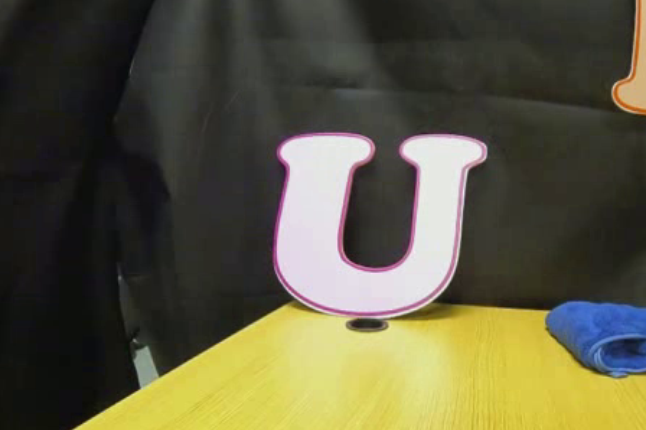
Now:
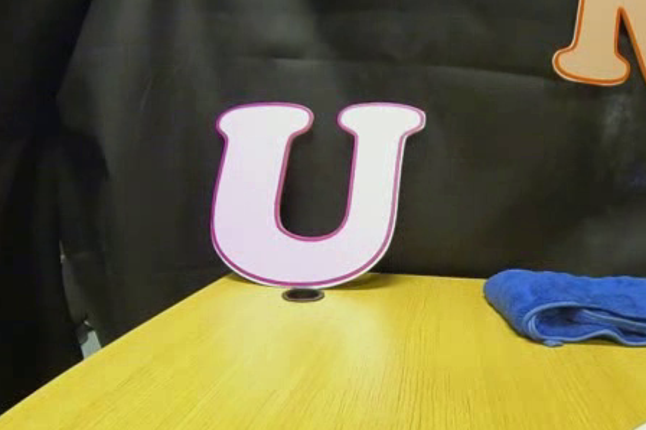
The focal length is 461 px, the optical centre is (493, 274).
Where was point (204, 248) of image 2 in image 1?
[266, 277]
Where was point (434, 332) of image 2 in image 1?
[500, 363]
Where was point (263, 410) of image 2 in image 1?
out of view
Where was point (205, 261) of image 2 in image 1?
[268, 290]
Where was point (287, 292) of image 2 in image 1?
[351, 321]
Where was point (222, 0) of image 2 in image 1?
[279, 29]
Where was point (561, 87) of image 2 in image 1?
[620, 118]
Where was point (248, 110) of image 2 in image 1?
[309, 139]
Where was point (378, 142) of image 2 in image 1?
[440, 173]
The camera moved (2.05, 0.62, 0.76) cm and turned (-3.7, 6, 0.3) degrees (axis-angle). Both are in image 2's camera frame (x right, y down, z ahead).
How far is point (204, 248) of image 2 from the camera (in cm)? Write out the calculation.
Same point in image 1: (266, 277)
Lens distortion: too large to triangulate
Depth ≈ 58.5 cm
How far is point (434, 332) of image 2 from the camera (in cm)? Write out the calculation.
Same point in image 1: (500, 363)
Lens distortion: too large to triangulate
Depth ≈ 48.5 cm
